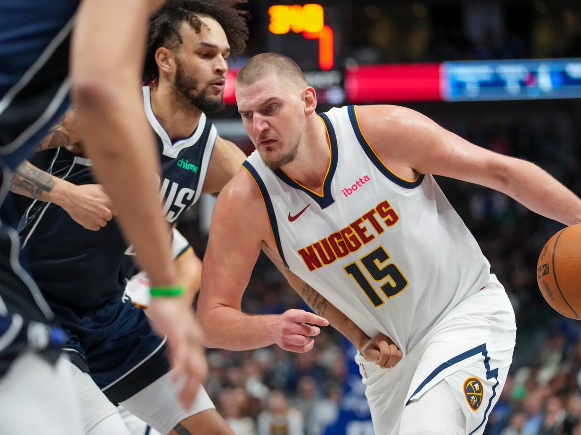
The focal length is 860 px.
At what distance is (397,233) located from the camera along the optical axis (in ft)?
12.9

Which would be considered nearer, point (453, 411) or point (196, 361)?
point (196, 361)

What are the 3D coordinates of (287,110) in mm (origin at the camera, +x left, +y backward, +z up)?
(15, -3938, 487)

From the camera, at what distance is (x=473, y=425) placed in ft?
12.2

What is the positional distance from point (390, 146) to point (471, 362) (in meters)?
1.03

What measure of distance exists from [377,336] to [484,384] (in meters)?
0.57

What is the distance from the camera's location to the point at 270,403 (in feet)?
40.2

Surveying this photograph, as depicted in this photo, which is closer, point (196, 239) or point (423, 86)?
point (423, 86)

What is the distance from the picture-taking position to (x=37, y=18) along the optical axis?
1707 mm

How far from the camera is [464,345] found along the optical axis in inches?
149

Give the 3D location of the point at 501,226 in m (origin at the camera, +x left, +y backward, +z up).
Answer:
(-4.24, -17.33, -0.19)

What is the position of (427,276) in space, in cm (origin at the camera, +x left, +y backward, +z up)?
(-63, -397, -27)

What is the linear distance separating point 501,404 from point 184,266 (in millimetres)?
10074

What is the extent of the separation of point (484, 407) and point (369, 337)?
0.70 metres

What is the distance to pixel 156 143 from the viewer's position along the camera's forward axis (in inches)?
165

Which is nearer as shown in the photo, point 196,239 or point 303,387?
point 303,387

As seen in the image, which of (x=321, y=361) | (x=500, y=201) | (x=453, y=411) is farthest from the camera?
(x=500, y=201)

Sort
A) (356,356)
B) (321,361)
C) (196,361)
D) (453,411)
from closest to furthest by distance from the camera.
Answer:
(196,361), (453,411), (356,356), (321,361)

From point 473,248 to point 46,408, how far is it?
111 inches

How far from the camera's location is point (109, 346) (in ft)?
13.8

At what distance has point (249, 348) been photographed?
3861 mm

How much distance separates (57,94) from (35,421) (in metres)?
0.66

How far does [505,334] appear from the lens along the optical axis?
13.1 ft
